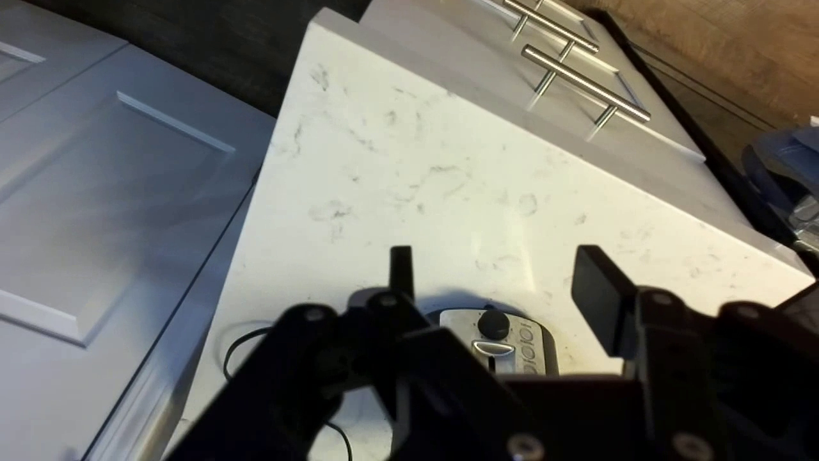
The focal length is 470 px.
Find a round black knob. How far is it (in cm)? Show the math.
Location: (493, 322)
Endpoints: (477, 322), (509, 327)
Span in pixels = sqrt((509 - 477)**2 + (327 - 322)**2) = 32 px
Actual span ~ 2.9 cm
Distance = focal length * actual span / span in pixels = 470 * 2.9 / 32 = 42.6 cm
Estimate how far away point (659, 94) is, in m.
0.772
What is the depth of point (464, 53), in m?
0.476
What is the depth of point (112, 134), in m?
1.058
